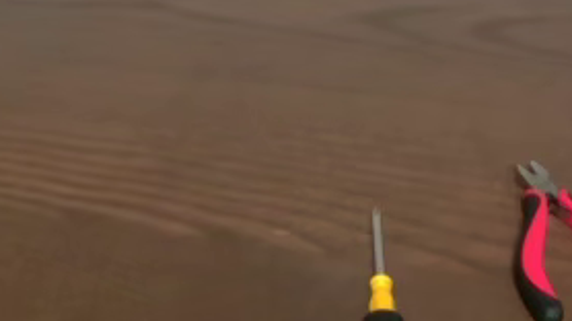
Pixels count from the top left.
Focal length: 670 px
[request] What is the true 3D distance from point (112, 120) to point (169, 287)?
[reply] ~145 millimeters
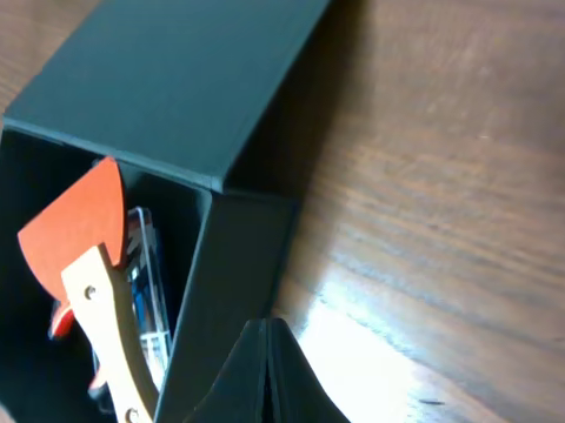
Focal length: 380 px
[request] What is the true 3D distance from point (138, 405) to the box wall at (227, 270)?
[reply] ~90 millimeters
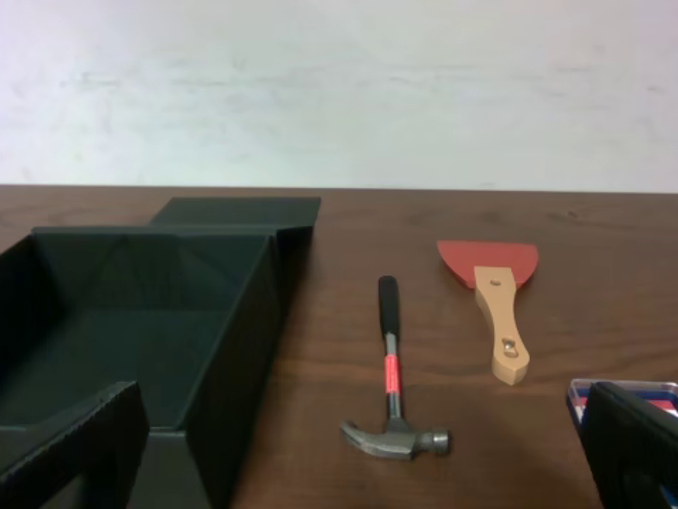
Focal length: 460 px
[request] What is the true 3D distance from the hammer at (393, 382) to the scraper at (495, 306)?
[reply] ~111 millimeters
